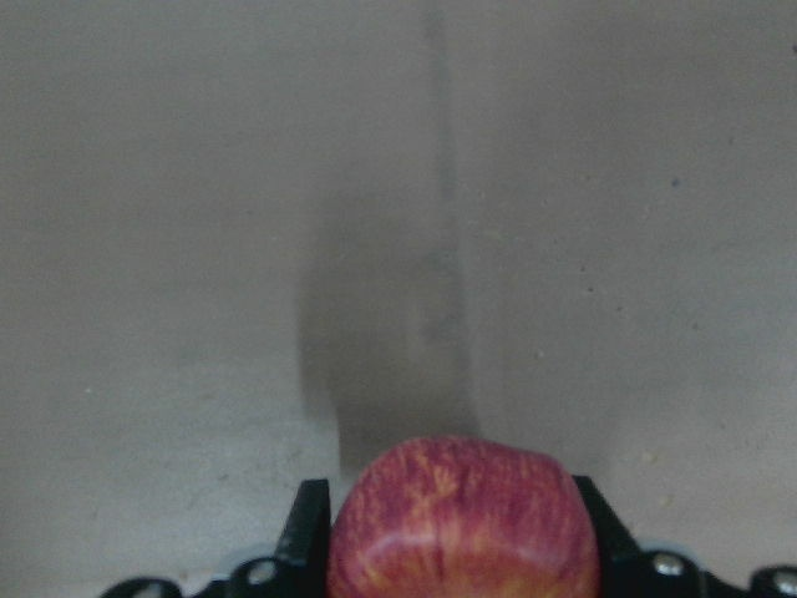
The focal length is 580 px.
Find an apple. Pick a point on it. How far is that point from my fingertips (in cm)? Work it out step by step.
Where the fingertips would meet: pixel (444, 509), depth ≈ 16.0 cm
Apple: pixel (452, 516), depth ≈ 11.4 cm
Ahead = object depth - fingertip depth = 11.4 - 16.0 = -4.6 cm
Right of the fingertips ≈ -0.2 cm
Down from the fingertips ≈ -1.5 cm
Total distance = √(ahead² + right² + down²) = √((-4.6)² + (-0.2)² + (-1.5)²) = 4.8 cm
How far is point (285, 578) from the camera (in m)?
0.108
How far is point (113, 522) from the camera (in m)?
0.166
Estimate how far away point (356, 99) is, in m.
0.154
